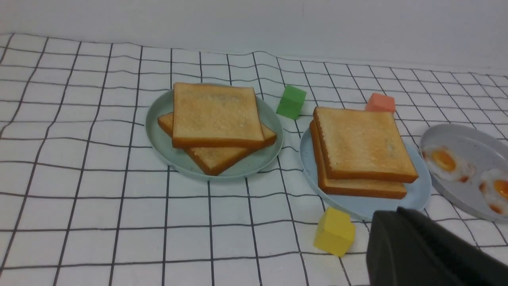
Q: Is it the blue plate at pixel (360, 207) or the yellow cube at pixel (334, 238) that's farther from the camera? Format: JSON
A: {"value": "blue plate"}
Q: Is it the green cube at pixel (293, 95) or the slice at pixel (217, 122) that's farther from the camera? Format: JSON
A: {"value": "green cube"}
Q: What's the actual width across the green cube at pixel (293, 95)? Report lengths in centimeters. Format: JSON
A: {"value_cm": 3}
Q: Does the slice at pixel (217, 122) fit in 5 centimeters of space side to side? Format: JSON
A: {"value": false}
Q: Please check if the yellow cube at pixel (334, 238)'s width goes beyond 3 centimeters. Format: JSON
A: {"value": true}
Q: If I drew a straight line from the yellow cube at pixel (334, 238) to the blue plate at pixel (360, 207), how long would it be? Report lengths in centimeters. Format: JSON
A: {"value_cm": 9}
